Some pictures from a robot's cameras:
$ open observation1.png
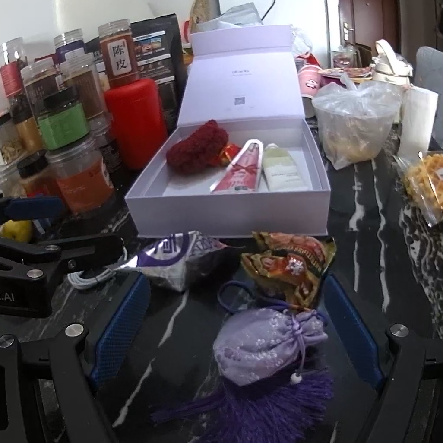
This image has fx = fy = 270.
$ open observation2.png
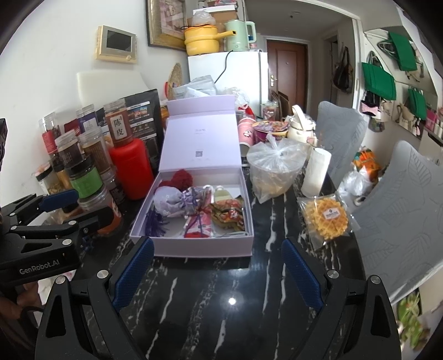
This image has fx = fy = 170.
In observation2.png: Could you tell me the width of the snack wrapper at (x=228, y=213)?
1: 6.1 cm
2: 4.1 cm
1
